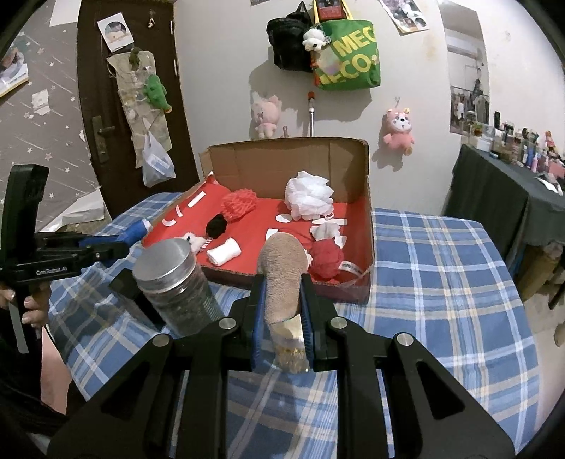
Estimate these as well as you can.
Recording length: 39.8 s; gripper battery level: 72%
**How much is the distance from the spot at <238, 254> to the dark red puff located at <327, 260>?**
14.0 cm

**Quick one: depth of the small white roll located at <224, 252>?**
32.1 cm

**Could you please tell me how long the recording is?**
The recording is 39.8 s long.

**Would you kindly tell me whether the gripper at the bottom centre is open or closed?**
Partly open

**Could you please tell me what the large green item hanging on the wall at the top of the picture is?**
A green bag with yellow lettering

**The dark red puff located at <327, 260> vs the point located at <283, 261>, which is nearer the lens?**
the point located at <283, 261>

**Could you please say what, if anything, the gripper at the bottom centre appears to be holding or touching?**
It appears to have a tan, rounded, elongated object between its fingertips.

